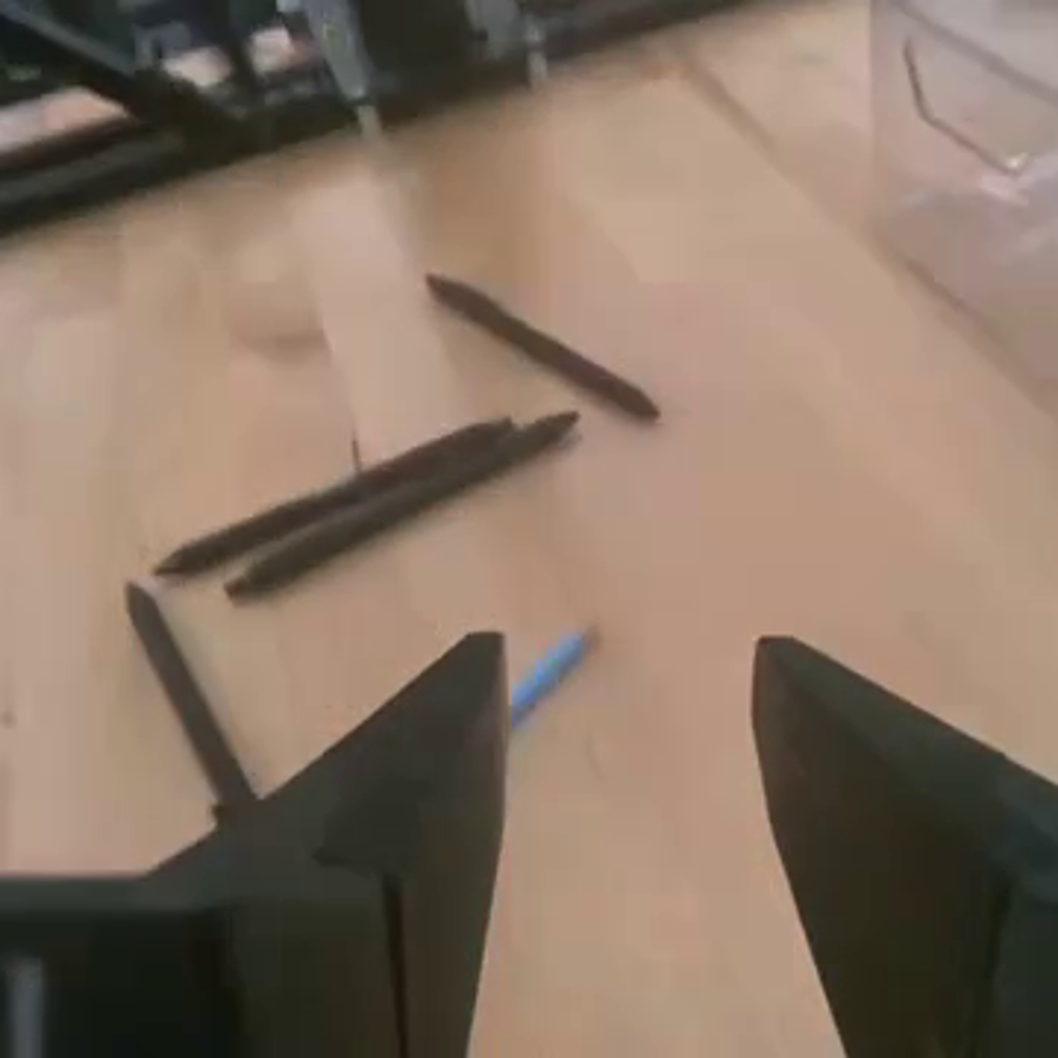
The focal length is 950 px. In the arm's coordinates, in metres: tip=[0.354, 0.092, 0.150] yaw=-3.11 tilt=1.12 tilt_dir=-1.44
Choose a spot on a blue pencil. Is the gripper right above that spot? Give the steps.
Blue pencil: pixel (562, 659)
Spot straight below the gripper: below the picture
Offset right in the picture ~ -0.040 m
Offset up in the picture ~ 0.118 m
Picture right, in the arm's axes = (cos(yaw), sin(yaw)) = (cos(-3.11), sin(-3.11)) = (-1.000, -0.032)
Picture up, in the arm's axes = (-sin(yaw), cos(yaw)) = (0.032, -1.000)
Move = offset right * picture right + offset up * picture up = -0.040 * (-1.000, -0.032) + 0.118 * (0.032, -1.000) = (0.044, -0.117) m
Target = tip + move = (0.354, 0.092) + (0.044, -0.117) = (0.398, -0.025) m
Length of the move = sqrt(0.044**2 + (-0.117)**2) = 0.125 m
Lined up (within 0.02 m)? 0.125 >= 0.02, so no
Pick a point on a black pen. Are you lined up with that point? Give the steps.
Black pen: pixel (404, 501)
Spot straight below the gripper: below the picture
Offset right in the picture ~ -0.100 m
Offset up in the picture ~ 0.193 m
Picture right, in the arm's axes = (cos(yaw), sin(yaw)) = (cos(-3.11), sin(-3.11)) = (-1.000, -0.032)
Picture up, in the arm's axes = (-sin(yaw), cos(yaw)) = (0.032, -1.000)
Move = offset right * picture right + offset up * picture up = -0.100 * (-1.000, -0.032) + 0.193 * (0.032, -1.000) = (0.106, -0.190) m
Target = tip + move = (0.354, 0.092) + (0.106, -0.190) = (0.460, -0.098) m
Length of the move = sqrt(0.106**2 + (-0.190)**2) = 0.218 m
Lined up (within 0.02 m)? 0.218 >= 0.02, so no
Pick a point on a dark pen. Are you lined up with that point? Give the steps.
Dark pen: pixel (274, 524)
Spot straight below the gripper: below the picture
Offset right in the picture ~ -0.150 m
Offset up in the picture ~ 0.188 m
Picture right, in the arm's axes = (cos(yaw), sin(yaw)) = (cos(-3.11), sin(-3.11)) = (-1.000, -0.032)
Picture up, in the arm's axes = (-sin(yaw), cos(yaw)) = (0.032, -1.000)
Move = offset right * picture right + offset up * picture up = -0.150 * (-1.000, -0.032) + 0.188 * (0.032, -1.000) = (0.156, -0.183) m
Target = tip + move = (0.354, 0.092) + (0.156, -0.183) = (0.510, -0.091) m
Length of the move = sqrt(0.156**2 + (-0.183)**2) = 0.240 m
Lined up (within 0.02 m)? 0.240 >= 0.02, so no
